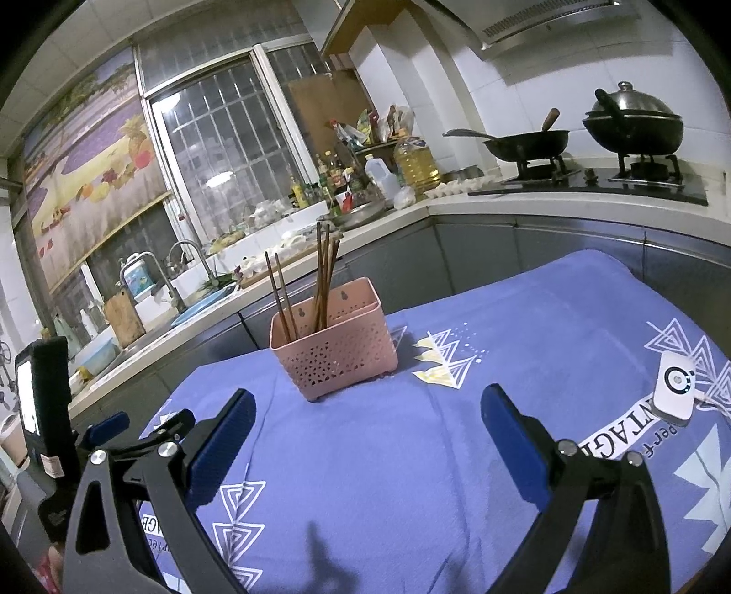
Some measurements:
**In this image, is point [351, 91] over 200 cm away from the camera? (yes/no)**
No

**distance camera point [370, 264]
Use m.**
0.929 m

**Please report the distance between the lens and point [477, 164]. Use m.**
1.111 m

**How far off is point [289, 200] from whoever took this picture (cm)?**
131.1 cm

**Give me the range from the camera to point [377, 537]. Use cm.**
19.5 cm

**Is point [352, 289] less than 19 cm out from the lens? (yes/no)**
No

